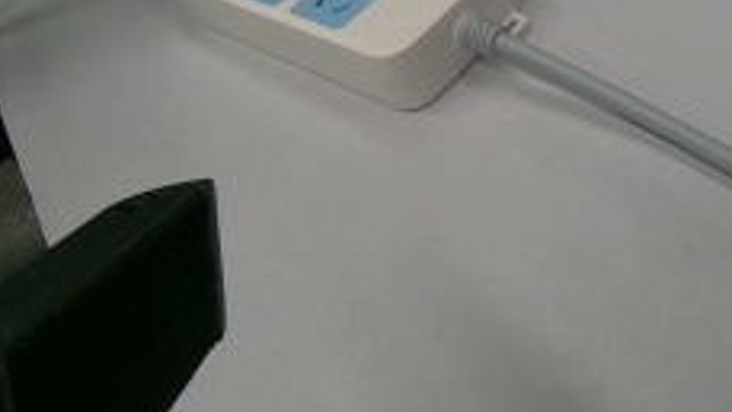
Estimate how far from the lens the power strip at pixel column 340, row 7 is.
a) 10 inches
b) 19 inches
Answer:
a) 10 inches
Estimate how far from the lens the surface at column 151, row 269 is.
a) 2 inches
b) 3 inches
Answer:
b) 3 inches
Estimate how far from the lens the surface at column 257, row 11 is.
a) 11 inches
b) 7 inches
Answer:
a) 11 inches
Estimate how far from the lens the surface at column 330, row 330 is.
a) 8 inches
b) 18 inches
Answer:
a) 8 inches
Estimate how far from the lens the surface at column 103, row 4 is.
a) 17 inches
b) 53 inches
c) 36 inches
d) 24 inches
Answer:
a) 17 inches
